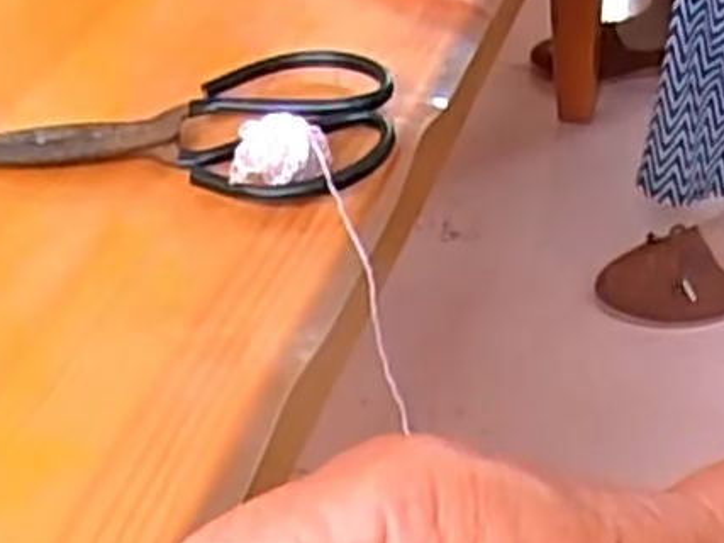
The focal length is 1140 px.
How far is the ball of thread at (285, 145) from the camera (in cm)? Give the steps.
Endpoints: (233, 152), (329, 152)
True size ≈ 4.2 cm
Apparent size = 329 − 233 = 96 px
Depth = focal length × true size ÷ apparent size = 1140 × 4.2 ÷ 96 = 49.9 cm
